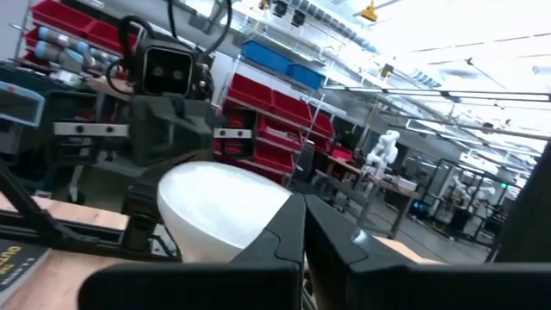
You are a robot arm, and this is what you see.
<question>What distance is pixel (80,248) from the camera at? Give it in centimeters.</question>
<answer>48.5 centimeters</answer>
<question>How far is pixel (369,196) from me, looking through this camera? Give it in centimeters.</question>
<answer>319.3 centimeters</answer>
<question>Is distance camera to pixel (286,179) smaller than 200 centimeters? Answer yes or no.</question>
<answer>No</answer>
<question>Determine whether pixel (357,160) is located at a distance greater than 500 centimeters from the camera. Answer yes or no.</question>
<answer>No</answer>
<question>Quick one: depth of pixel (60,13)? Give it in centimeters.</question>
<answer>252.5 centimeters</answer>
